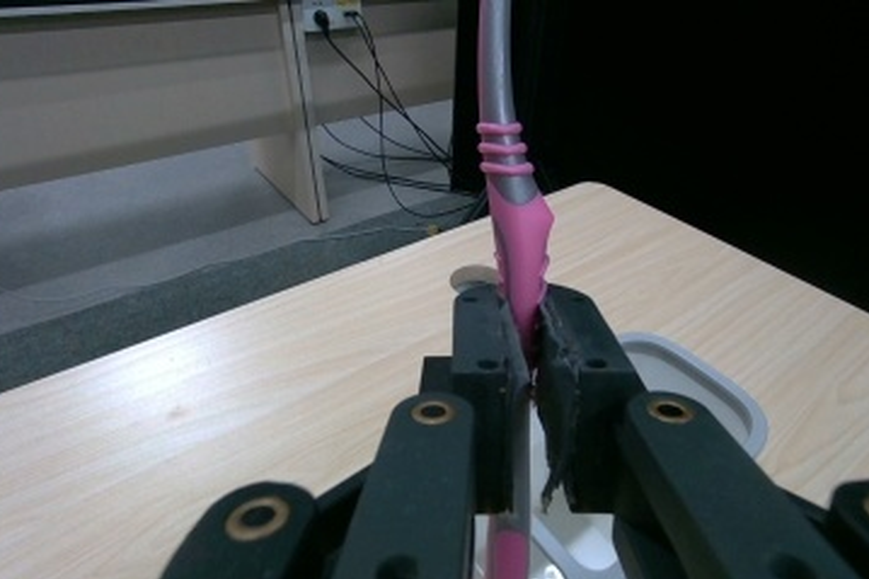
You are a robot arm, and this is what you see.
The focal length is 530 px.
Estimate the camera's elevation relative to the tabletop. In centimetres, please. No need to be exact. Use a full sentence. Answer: The camera is 28 centimetres above the tabletop.
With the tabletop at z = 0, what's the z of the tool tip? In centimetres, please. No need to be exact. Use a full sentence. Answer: To bring its tips level with the tabletop, the hand must descend 21 centimetres.
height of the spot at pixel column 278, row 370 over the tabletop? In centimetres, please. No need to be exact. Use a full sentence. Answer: Measured up from the tabletop, the spot at pixel column 278, row 370 is at 0 centimetres.
